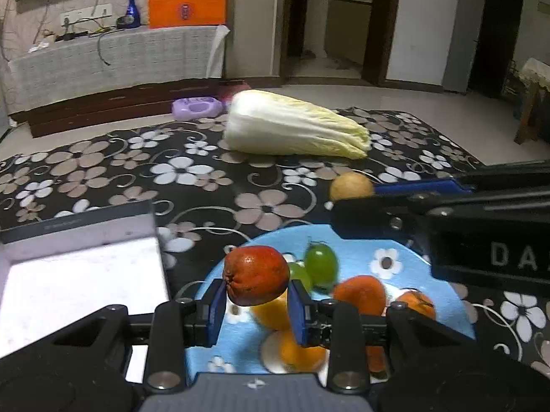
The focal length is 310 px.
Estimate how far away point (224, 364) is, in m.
0.187
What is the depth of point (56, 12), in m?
1.337
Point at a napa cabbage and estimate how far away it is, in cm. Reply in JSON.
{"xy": [292, 125], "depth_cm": 38.3}
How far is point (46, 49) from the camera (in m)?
1.199
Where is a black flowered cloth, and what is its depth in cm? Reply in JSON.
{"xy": [89, 173], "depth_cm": 37.7}
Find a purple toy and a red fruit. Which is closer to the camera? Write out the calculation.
Purple toy: at (196, 107), depth ≈ 154.5 cm
Red fruit: at (255, 275), depth ≈ 14.8 cm
Depths: 14.8 < 154.5
Closer: red fruit
